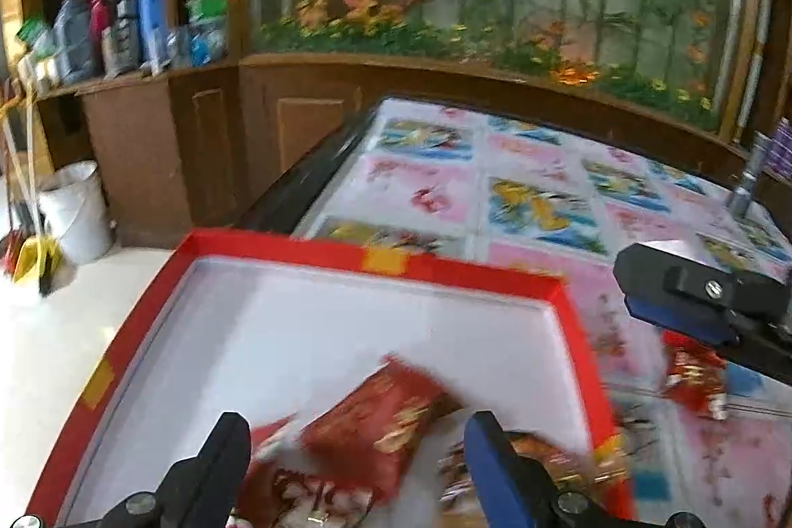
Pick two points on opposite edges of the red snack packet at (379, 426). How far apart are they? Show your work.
Real size ~ 4.2 cm
Edges: (340, 401), (415, 450)
Size in the image = sqrt((415 - 340)**2 + (450 - 401)**2) = 90 px
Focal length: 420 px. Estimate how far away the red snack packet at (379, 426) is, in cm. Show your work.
Distance = focal length * real size / size in the image = 420 * 4.2 / 90 = 19.6 cm
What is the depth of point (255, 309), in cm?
26.3
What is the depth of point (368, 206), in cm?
39.4
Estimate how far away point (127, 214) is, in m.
1.555
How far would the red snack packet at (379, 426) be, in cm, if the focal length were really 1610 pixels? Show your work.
Distance = focal length * real size / size in the image = 1610 * 4.2 / 90 = 75.1 cm
